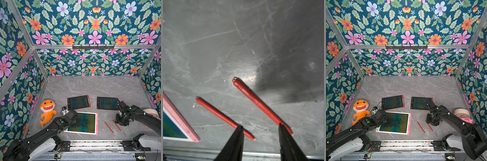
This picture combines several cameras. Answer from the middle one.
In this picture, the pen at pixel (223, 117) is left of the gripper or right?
Left
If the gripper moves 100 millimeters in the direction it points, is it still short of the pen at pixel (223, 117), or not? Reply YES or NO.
NO
